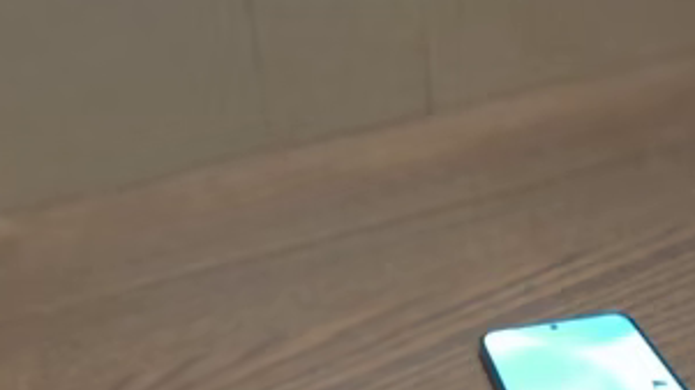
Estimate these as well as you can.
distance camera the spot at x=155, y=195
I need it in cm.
57.2
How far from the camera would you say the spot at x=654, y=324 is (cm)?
38.9
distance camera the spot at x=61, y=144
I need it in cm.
56.4
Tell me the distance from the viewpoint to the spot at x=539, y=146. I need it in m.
0.589
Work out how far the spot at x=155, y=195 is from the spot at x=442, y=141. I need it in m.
0.230
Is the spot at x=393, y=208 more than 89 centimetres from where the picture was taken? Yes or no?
no
